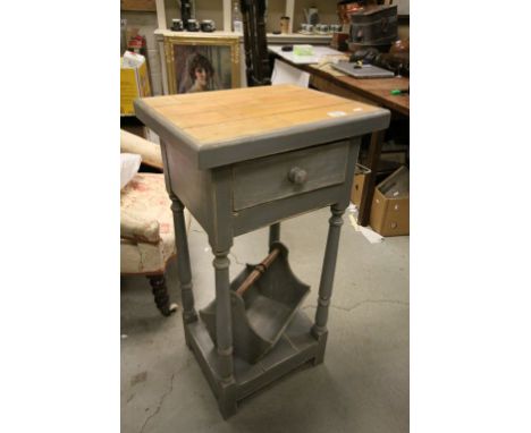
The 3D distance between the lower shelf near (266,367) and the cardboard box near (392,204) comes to 3.5 feet.
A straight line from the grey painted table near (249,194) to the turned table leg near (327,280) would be 1.4 feet long.
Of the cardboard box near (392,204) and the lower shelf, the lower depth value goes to the lower shelf.
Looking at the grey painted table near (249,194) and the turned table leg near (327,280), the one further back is the turned table leg.
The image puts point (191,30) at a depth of 9.5 feet.
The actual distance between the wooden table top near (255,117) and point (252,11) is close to 3.0 feet.
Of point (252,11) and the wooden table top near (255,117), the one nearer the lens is the wooden table top near (255,117).
